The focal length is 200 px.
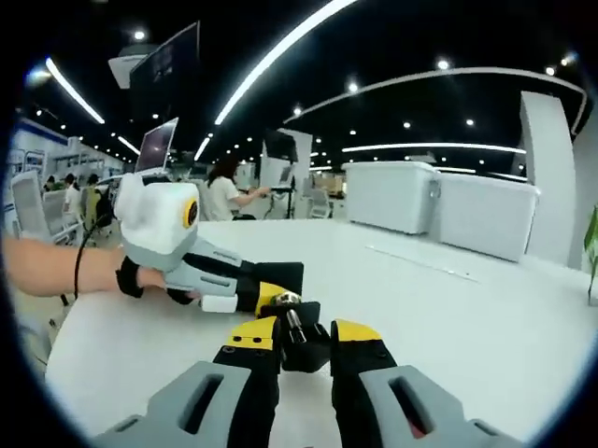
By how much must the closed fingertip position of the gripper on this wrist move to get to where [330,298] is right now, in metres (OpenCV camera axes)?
(0.017, 0.035, 0.102)

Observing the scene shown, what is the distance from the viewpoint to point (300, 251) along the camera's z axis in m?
0.414

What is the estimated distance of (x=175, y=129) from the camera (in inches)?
24.03

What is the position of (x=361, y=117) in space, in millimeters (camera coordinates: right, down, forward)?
(1259, -2546, 4026)

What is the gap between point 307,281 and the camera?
275 millimetres

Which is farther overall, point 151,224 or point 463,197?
point 463,197

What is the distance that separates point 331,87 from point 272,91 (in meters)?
1.173

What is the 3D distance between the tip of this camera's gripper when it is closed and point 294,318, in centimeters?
2.7

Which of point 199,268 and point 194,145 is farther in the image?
point 194,145

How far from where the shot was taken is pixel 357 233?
2.158ft

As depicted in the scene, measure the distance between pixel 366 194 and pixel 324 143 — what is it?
486.3 centimetres

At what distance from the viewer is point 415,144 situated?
4.147 metres

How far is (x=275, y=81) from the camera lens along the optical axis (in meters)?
2.911

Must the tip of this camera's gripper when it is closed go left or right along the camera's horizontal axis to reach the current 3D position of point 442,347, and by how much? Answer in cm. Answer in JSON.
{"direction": "right", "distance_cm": 11.5}

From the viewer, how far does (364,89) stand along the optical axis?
2.666 m

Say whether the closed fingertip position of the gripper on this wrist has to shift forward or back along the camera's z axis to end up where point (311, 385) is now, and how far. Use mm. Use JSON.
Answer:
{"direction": "back", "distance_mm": 26}

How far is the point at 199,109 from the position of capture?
3411mm

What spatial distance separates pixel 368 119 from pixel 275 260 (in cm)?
476.3

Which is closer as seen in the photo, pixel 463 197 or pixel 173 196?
pixel 173 196

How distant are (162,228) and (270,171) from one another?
4852mm

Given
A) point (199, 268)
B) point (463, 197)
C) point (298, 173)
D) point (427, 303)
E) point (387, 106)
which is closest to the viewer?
point (199, 268)

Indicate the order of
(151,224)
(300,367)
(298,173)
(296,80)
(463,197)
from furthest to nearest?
(298,173)
(296,80)
(463,197)
(151,224)
(300,367)

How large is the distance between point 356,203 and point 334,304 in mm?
725

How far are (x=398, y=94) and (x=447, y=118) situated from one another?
4.124 feet

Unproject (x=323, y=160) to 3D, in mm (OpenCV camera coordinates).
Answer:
(440, -1775, 5161)

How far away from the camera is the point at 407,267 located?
34.8cm

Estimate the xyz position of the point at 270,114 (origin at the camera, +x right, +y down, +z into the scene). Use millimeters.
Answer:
(-898, -2690, 4184)
